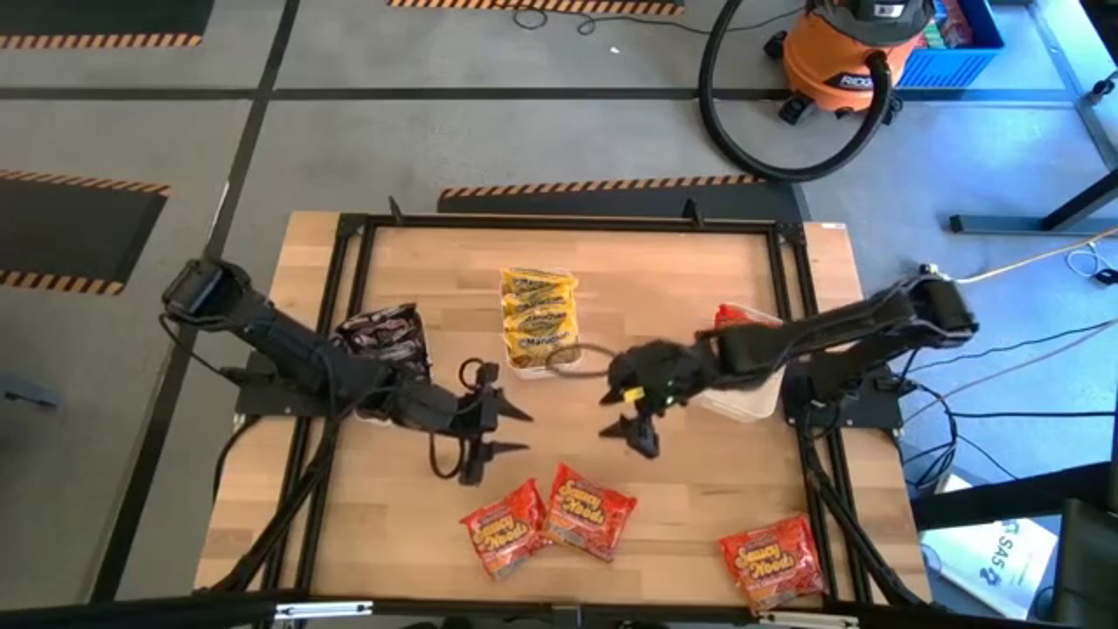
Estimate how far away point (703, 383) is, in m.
0.76
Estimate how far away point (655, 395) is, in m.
0.79
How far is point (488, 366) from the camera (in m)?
0.85
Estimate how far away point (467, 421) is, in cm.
77.5
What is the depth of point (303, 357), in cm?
71.5
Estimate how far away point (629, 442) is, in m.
0.76
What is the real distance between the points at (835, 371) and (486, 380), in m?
0.56
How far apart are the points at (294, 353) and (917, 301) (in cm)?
79.7
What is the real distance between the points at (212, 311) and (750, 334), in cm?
69.2
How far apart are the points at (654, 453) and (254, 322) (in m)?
0.54
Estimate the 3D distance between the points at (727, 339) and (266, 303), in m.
0.59
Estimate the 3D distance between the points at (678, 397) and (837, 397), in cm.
31.8
